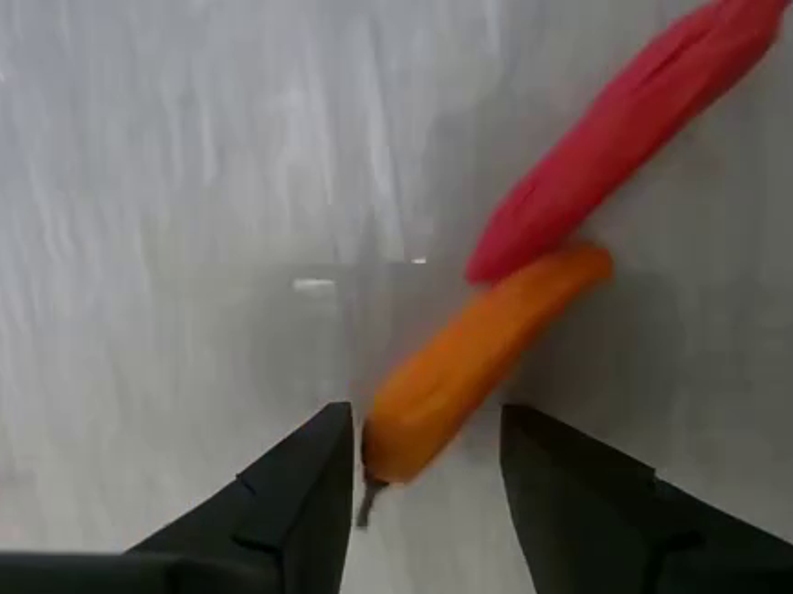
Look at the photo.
Horizontal centring requires the red chilli @ (622, 134) to move toward the left.
Considering only the image's vertical axis, the way the red chilli @ (622, 134) lies from the orange carrot stick @ (470, 359) is up.
If the robot picked up the red chilli @ (622, 134), it would carry it to the orange carrot stick @ (470, 359) by moving it to the left in the frame.
